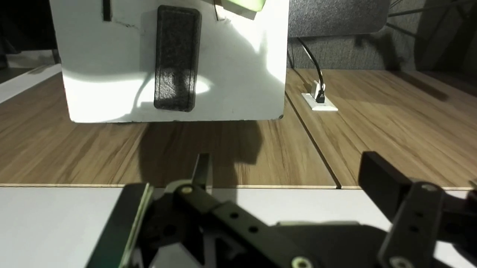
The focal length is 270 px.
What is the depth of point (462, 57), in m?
1.279
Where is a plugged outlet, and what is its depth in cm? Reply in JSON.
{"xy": [319, 101], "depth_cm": 91.3}
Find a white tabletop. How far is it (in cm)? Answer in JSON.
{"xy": [54, 223], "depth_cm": 43.7}
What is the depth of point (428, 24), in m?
1.212
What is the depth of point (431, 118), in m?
0.812
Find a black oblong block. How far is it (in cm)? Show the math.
Pixel: (176, 55)
Endpoints: (155, 57), (198, 60)
Span in pixels = √((198 − 155)² + (60 − 57)²) = 43 px
Physical span ≈ 5.6 cm
Distance = focal length × physical span ÷ span in pixels = 270 × 5.6 ÷ 43 = 35.2 cm
